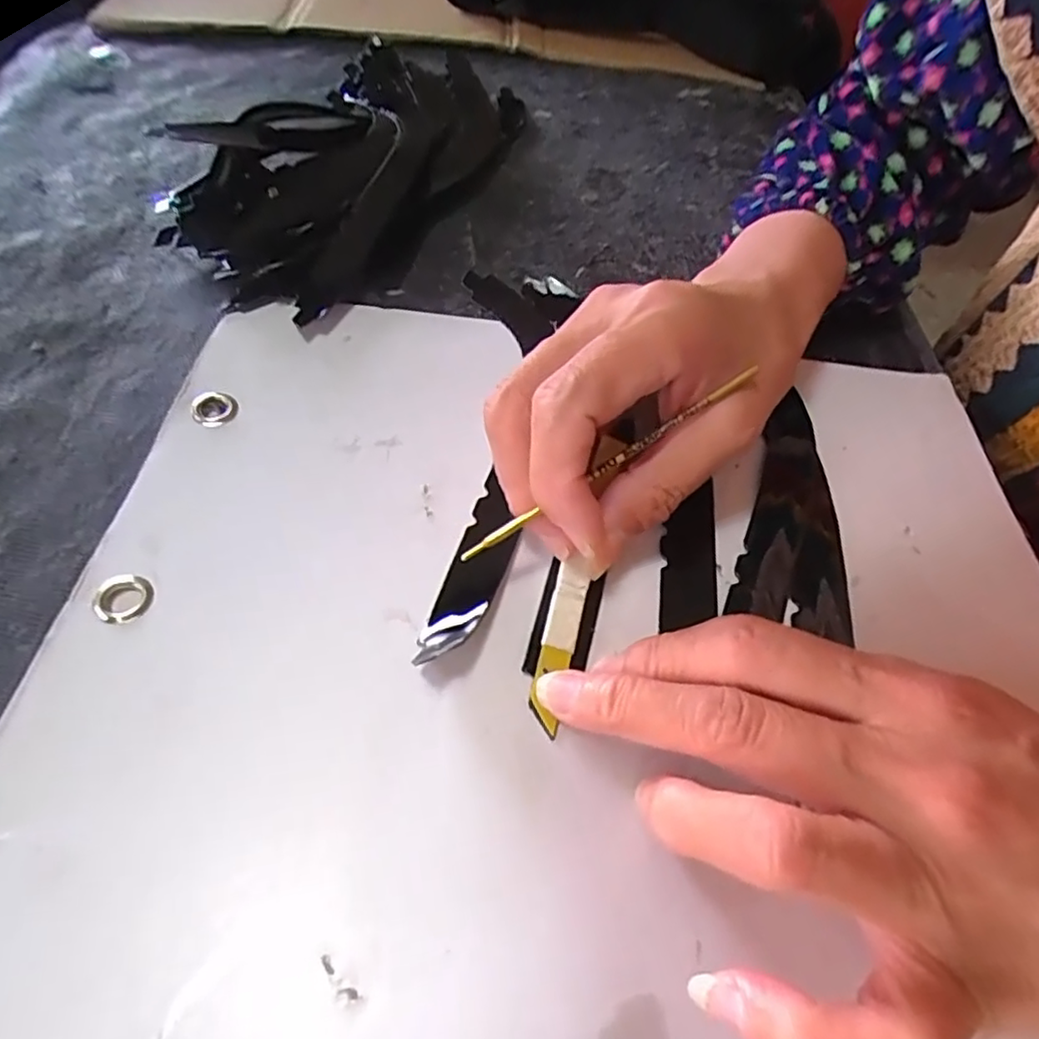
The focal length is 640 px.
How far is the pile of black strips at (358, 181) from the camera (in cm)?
33.7
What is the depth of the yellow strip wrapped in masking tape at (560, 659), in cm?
19.1
